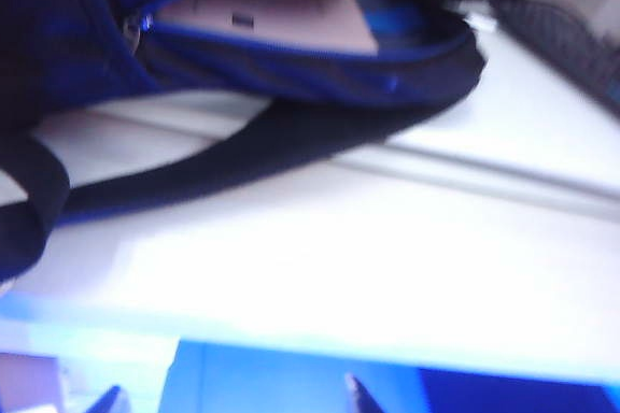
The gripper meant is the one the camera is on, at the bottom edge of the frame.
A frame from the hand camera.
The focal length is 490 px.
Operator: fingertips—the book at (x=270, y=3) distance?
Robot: 33.0 centimetres
